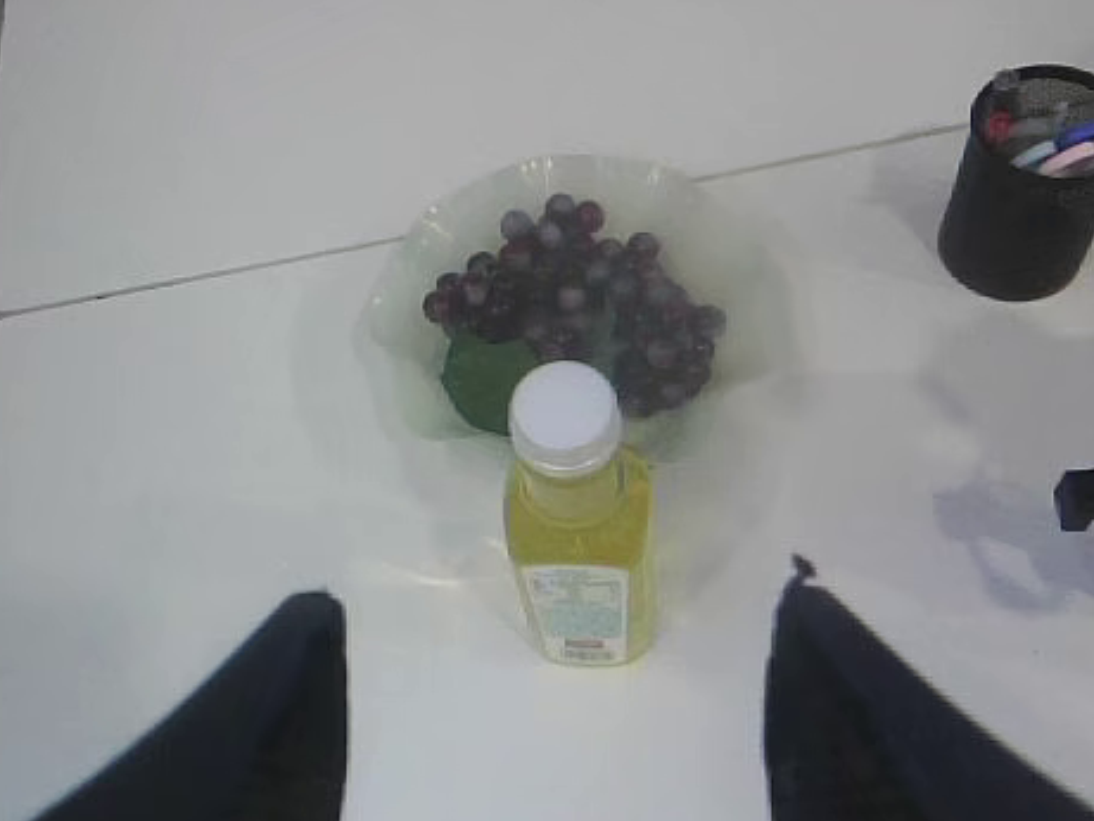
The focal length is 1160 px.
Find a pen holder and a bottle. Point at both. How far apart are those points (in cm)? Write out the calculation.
Pen holder: at (1035, 181), depth ≈ 58.2 cm
Bottle: at (577, 525), depth ≈ 45.7 cm
Offset across the image ≈ 27.8 cm
Depth offset = 58.2 − 45.7 = 12.5 cm
Total distance = √(offset across the image² + depth offset²) = √(27.8² + 12.5²) = 30.5 cm
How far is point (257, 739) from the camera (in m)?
0.089
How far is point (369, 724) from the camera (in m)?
0.571
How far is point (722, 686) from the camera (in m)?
0.563
